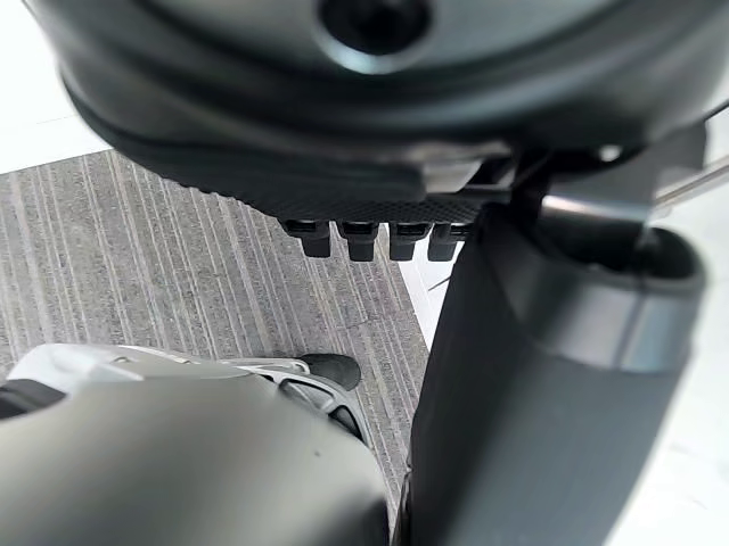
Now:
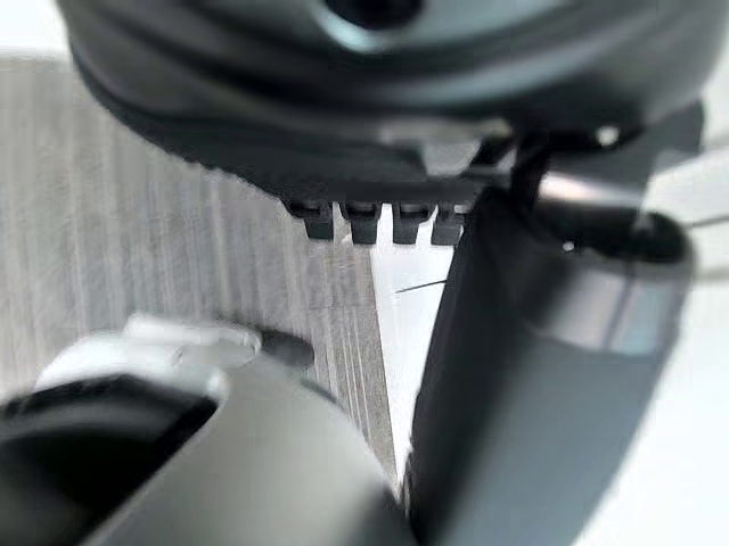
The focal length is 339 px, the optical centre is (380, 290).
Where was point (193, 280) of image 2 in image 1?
[231, 323]
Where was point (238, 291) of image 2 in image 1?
[274, 325]
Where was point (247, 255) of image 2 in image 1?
[276, 288]
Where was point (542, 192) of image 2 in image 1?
moved
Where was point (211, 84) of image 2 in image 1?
on the gripper
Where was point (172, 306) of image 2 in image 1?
[217, 350]
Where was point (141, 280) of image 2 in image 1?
[186, 333]
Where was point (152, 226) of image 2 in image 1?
[185, 282]
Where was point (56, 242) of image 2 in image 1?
[107, 316]
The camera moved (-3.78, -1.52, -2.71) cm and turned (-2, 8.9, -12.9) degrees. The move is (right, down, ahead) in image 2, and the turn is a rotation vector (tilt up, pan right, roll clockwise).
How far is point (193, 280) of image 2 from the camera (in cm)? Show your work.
In image 1: (231, 323)
Lens distortion: small
Corrected for the turn = (231, 323) rotated by (2, -8.9, 12.9) degrees = (161, 270)
Parallax in x = 161 - 193 = -32 px
Pixels from centre = 161 - 380 = -219 px
Depth = (focal length * move right - pixels from centre * move ahead) / parallax = (339 * (-3.78) - (-219) * (-2.71)) / (-32) = (-1281.42 - 593.49) / (-32) = -1874.91 / (-32) = 58.6 cm
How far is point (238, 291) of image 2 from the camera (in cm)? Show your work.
In image 1: (274, 325)
Lens distortion: small
Corrected for the turn = (274, 325) rotated by (2, -8.9, 12.9) degrees = (209, 283)
Parallax in x = 209 - 238 = -29 px
Pixels from centre = 209 - 380 = -171 px
Depth = (focal length * move right - pixels from centre * move ahead) / parallax = (339 * (-3.78) - (-171) * (-2.71)) / (-29) = (-1281.42 - 463.41) / (-29) = -1744.83 / (-29) = 60.2 cm
